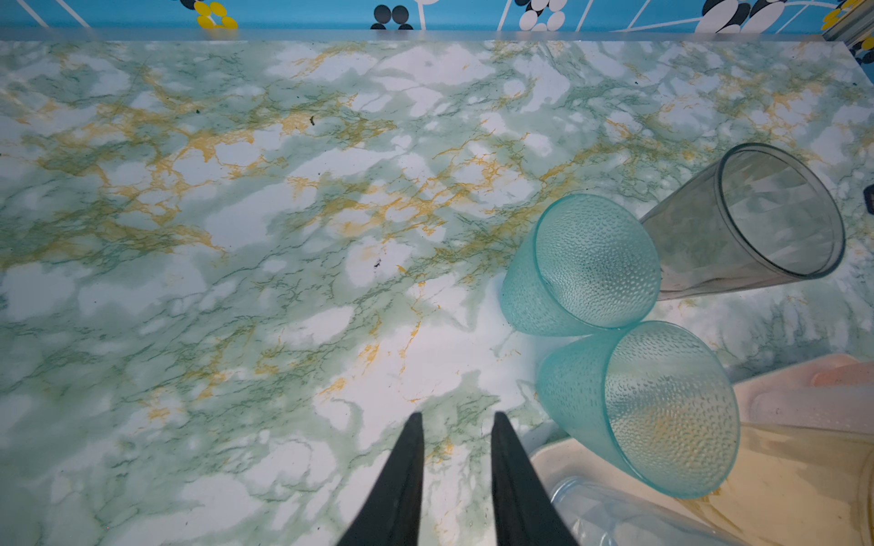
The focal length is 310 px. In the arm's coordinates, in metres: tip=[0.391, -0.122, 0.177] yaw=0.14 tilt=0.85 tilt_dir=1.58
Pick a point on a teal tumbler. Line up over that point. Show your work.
Teal tumbler: at (584, 274)
Spot straight below the gripper: (421, 399)
Error right in the picture ≈ 0.083 m
Error up in the picture ≈ 0.067 m
Picture right, in the arm's axes = (cos(yaw), sin(yaw)) = (cos(0.14), sin(0.14)) = (0.990, 0.140)
Picture up, in the arm's axes = (-sin(yaw), cos(yaw)) = (-0.140, 0.990)
Move = error right · picture right + error up · picture up = 0.083 · (0.990, 0.140) + 0.067 · (-0.140, 0.990) = (0.073, 0.078) m
Target = tip + move = (0.391, -0.122) + (0.073, 0.078) = (0.464, -0.044) m
Length of the move = √(0.073² + 0.078²) = 0.107 m
Lined up before the move (within 0.02 m)? 0.107 ≥ 0.02, so no
